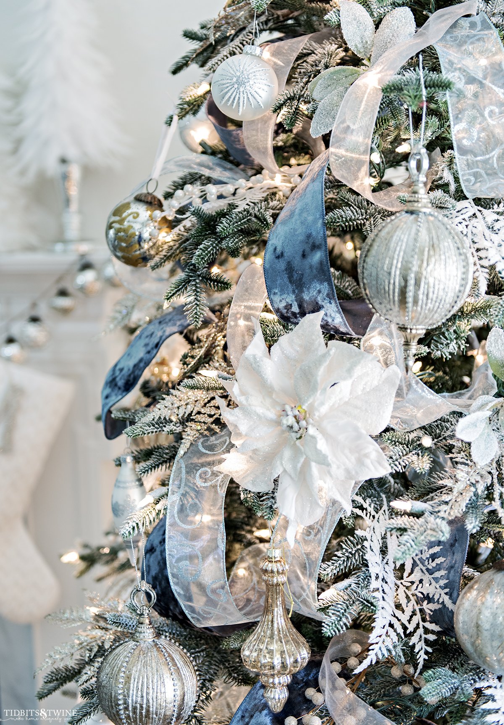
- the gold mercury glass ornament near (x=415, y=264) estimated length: 20.8 cm
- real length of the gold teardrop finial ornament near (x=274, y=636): 17.9 cm
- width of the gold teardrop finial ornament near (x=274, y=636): 5.9 cm
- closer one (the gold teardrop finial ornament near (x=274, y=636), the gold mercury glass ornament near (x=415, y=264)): the gold mercury glass ornament
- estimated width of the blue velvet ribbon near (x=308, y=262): 6.7 cm
